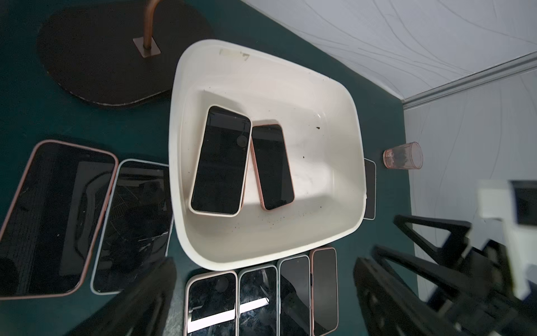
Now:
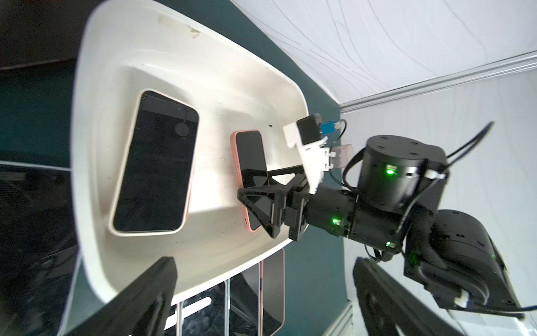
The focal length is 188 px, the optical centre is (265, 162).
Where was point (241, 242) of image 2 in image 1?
[289, 233]
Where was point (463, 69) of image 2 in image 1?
out of view
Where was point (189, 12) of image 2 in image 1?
[243, 40]
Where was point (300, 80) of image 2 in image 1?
[350, 80]
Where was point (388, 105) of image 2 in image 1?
[468, 93]
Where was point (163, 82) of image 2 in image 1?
[224, 99]
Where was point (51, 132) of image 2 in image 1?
[156, 140]
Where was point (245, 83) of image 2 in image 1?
[290, 90]
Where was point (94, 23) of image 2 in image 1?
[181, 64]
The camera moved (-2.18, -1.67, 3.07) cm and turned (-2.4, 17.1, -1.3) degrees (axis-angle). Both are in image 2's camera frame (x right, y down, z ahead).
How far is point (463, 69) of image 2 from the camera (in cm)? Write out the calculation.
In image 1: out of view, so can't triangulate
Depth by eye: about 55.2 cm
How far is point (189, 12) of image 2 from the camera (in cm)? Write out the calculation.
In image 1: (243, 40)
Lens distortion: small, but non-square pixels can throw off triangulation
Depth by eye: about 29.6 cm
